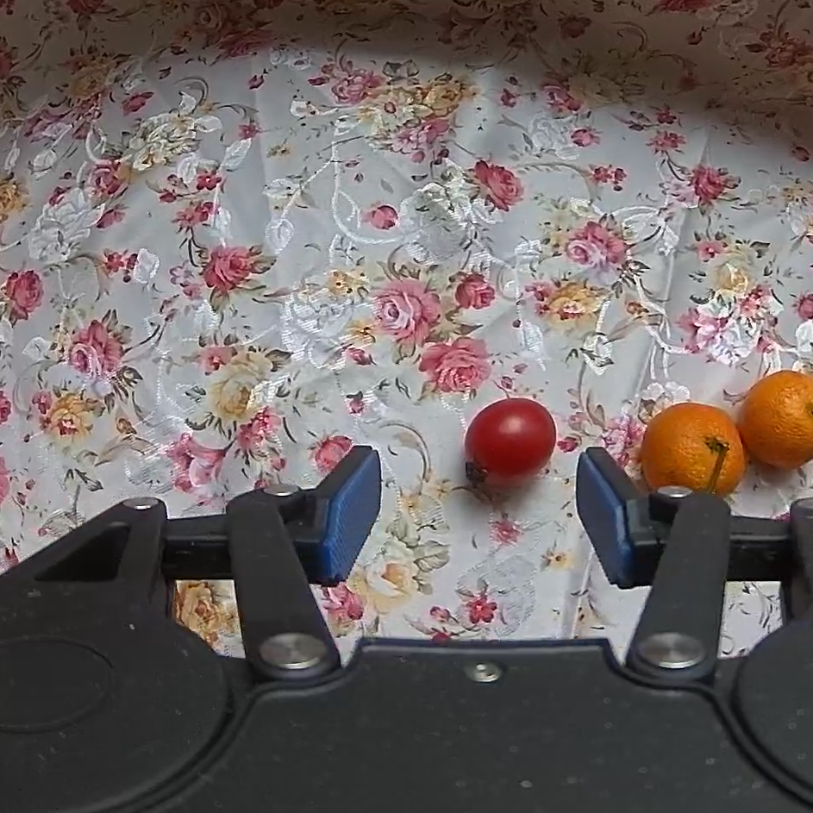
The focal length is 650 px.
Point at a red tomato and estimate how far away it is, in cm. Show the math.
Location: (510, 443)
Edge pixels: (510, 398), (510, 490)
Size in the image = 490 - 398 = 92 px
Physical size ~ 3.4 cm
Distance = focal length * physical size / size in the image = 650 * 3.4 / 92 = 24.0 cm
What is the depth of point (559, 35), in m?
0.334
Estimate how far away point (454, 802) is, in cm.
4.1
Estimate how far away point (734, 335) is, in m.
0.287
